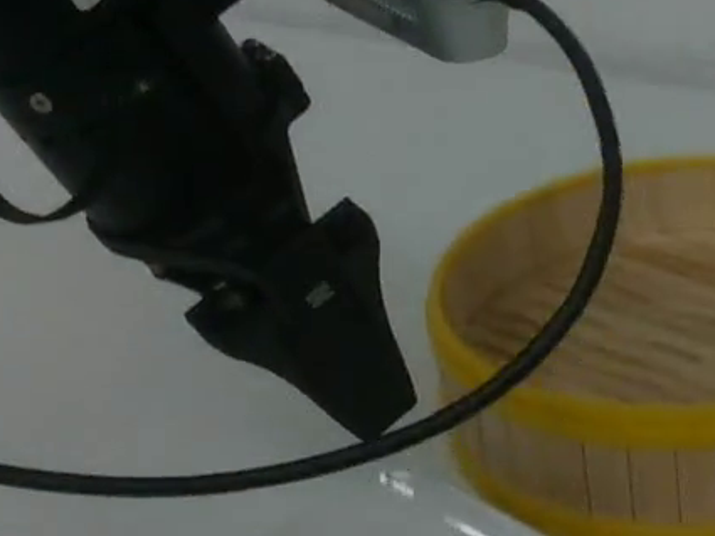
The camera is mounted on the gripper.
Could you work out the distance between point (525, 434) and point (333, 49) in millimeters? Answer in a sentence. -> They're about 507 millimetres apart.
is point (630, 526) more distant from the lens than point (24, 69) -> Yes.
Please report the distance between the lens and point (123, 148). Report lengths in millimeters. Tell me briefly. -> About 403 millimetres from the camera.
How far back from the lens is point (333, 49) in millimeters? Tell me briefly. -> 1003 millimetres from the camera.
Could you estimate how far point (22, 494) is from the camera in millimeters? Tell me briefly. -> About 629 millimetres.
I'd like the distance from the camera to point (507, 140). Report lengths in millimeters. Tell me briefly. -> Roughly 839 millimetres from the viewpoint.
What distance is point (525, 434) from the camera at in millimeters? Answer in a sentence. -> It's 542 millimetres away.
